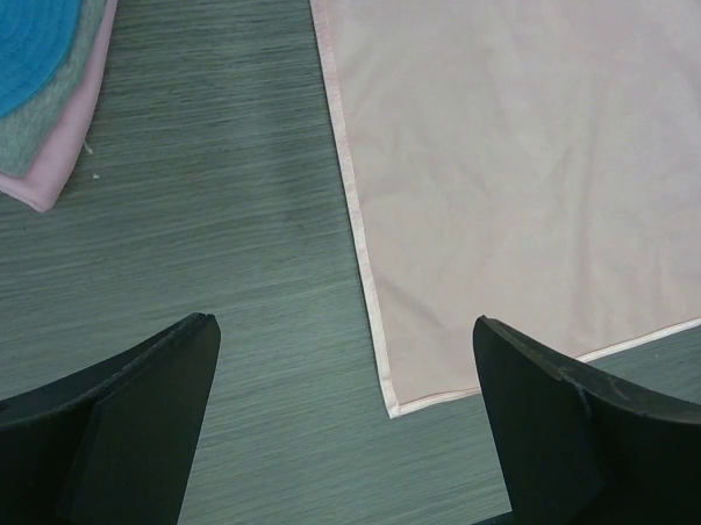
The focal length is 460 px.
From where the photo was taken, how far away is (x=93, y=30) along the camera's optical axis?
22.6cm

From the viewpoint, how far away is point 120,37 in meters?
0.253

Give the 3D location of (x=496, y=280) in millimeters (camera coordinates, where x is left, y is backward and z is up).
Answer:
(-107, -332, -13)

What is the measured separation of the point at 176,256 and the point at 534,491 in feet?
0.788

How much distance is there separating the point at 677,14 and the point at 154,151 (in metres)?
0.369

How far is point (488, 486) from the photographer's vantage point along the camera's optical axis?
1.201 feet

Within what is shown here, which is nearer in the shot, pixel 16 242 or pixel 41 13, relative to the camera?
pixel 41 13

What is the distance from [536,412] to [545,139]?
0.883ft

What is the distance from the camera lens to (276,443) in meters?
0.319

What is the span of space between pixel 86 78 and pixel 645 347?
0.441 meters

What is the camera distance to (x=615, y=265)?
0.352m

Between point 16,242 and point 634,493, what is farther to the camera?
point 16,242

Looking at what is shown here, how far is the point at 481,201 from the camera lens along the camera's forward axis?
0.317 meters

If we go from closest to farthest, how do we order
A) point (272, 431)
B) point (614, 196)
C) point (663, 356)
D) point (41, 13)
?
point (41, 13), point (272, 431), point (614, 196), point (663, 356)

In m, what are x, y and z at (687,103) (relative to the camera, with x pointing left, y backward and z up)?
(-0.254, -0.338, 0.120)

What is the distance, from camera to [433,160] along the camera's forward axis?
30.4cm

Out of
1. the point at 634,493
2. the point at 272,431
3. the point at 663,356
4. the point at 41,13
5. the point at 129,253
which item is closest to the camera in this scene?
the point at 634,493

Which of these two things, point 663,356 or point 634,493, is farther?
point 663,356

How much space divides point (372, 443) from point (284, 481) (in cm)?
6.9

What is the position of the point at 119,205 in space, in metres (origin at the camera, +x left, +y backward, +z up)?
(0.136, -0.268, 0.034)

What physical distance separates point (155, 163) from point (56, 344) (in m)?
0.125

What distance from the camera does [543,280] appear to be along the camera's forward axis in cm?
34.0

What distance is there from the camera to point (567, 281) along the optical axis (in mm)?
345
